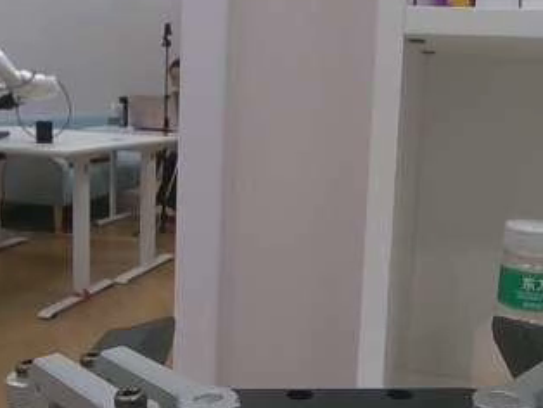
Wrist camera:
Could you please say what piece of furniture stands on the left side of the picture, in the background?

It is a table with a white top and white legs.

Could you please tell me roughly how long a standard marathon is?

A standard marathon is about 42.2 kilometres long.

Which one is less deep in the scene, the spot at pixel column 68, row 253 or the spot at pixel column 125, row 191?

The spot at pixel column 68, row 253 is nearer the lens.

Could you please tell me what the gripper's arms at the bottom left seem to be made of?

They seem to be made of metal.

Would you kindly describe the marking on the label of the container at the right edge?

White writing on green

Which is nearer in depth, the green-labelled bottle at column 531, row 267 or the spot at pixel column 6, row 325?

The green-labelled bottle at column 531, row 267 is in front.

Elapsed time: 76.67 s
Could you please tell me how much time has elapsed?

76.67 seconds

Pick the nearer of the spot at pixel column 147, row 241 and the spot at pixel column 76, row 113.

The spot at pixel column 147, row 241 sits closer.

Which is closer: the spot at pixel column 142, row 127, the spot at pixel column 191, row 279?

It looks like the spot at pixel column 191, row 279 is nearer.

